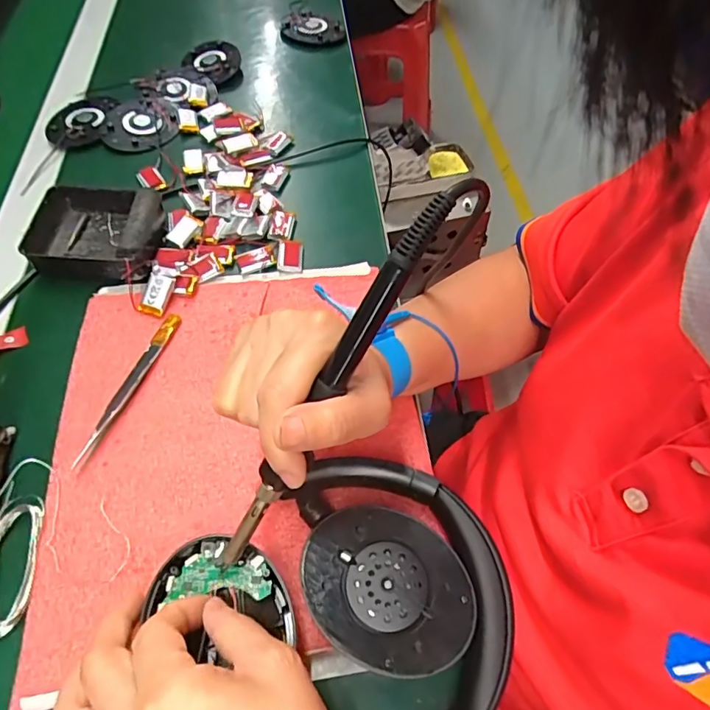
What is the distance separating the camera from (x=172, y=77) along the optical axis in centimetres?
57.7

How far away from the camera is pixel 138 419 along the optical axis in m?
0.339

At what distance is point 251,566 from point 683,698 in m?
0.203

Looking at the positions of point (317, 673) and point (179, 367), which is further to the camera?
point (179, 367)

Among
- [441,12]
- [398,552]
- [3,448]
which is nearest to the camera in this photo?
[398,552]

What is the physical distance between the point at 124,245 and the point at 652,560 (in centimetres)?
39.0

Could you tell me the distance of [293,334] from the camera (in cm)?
23.7

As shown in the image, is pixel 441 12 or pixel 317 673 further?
pixel 441 12

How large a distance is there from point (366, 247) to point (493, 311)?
5.12 inches

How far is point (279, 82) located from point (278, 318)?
455 millimetres

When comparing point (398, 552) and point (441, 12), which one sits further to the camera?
point (441, 12)

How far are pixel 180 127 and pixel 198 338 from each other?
279 mm

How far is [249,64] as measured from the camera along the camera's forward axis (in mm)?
608

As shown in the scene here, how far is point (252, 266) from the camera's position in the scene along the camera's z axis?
1.383ft

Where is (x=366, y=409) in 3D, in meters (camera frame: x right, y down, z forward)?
(0.005, 0.024, 0.225)

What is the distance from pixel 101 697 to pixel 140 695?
2.6 cm

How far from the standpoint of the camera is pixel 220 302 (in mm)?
395

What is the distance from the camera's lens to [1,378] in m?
0.365

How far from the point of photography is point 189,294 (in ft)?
1.295

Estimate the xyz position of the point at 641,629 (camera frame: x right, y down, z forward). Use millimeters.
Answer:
(128, 122, 230)

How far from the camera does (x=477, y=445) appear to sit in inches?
18.25

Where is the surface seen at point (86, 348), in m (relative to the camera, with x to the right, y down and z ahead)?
(-0.192, -0.005, 0.369)

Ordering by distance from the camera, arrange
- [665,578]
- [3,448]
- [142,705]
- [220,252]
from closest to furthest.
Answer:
[142,705] → [665,578] → [3,448] → [220,252]
